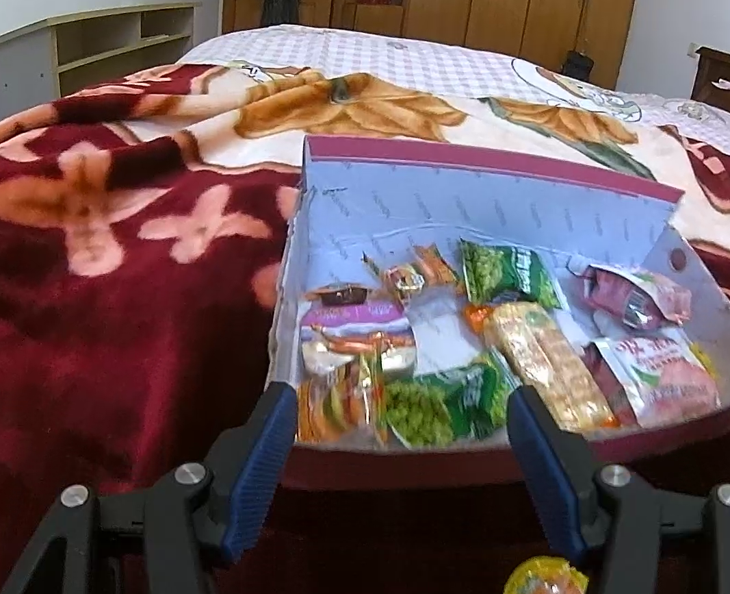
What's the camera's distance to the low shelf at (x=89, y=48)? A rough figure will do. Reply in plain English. Depth: 106 cm.
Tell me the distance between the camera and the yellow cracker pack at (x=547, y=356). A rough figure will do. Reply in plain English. Roughly 20 cm from the viewpoint.
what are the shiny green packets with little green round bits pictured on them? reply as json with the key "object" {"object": "small snack packets"}
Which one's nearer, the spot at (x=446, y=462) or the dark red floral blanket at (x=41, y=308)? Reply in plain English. The spot at (x=446, y=462), it seems.
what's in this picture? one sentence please an open box holding several small packaged snacks sits on a dark red floral blanket, with two gripper fingers in front of it.
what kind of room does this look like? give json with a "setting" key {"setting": "bedroom"}
